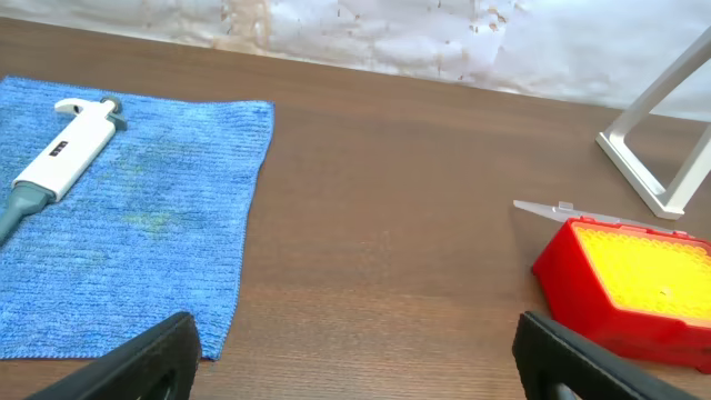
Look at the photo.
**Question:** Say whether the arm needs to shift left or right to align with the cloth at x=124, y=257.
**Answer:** Left

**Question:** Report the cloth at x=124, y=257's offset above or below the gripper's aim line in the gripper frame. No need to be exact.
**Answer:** 8 cm down

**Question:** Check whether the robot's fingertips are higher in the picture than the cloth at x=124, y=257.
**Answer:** No

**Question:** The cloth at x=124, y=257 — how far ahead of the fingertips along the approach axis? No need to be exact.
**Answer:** 13 cm

